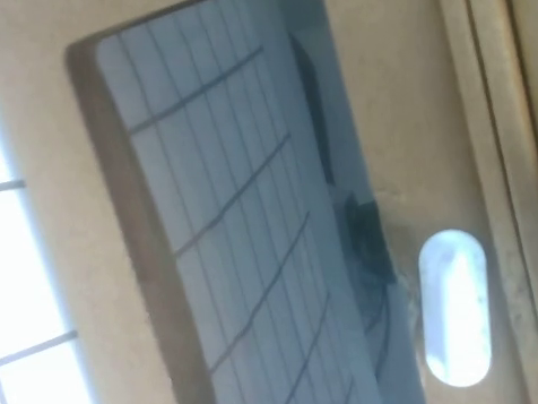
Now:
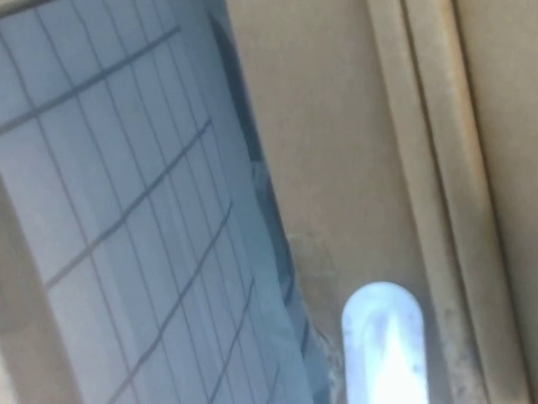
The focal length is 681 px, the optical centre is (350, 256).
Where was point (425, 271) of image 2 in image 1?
[488, 220]
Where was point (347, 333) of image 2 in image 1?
[423, 272]
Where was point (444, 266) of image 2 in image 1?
[504, 216]
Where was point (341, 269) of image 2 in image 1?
[418, 221]
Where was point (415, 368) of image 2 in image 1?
[479, 299]
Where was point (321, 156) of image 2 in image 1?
[402, 128]
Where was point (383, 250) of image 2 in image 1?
[453, 204]
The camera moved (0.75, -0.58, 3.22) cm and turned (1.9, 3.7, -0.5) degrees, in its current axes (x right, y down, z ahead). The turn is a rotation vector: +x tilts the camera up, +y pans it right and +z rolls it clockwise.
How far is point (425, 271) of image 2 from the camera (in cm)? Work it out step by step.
In image 1: (488, 220)
Lens distortion: small
Corrected for the turn = (488, 220) rotated by (-1.9, -3.7, 0.5) degrees = (443, 244)
Disparity in y = 244 - 271 = -27 px
Pixels from centre = 244 - 256 = -12 px
Depth = (focal length * move down - pixels from centre * move ahead) / disparity = (681 * (-0.58) - (-12) * 3.22) / (-27) = (-394.98 - (-38.64)) / (-27) = -356.34 / (-27) = 13.2 cm
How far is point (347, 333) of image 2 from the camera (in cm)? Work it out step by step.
In image 1: (423, 272)
Lens distortion: small
Corrected for the turn = (423, 272) rotated by (-1.9, -3.7, 0.5) degrees = (379, 295)
Disparity in y = 295 - 333 = -38 px
Pixels from centre = 295 - 256 = 39 px
Depth = (focal length * move down - pixels from centre * move ahead) / disparity = (681 * (-0.58) - 39 * 3.22) / (-38) = (-394.98 - 125.58) / (-38) = -520.56 / (-38) = 13.7 cm
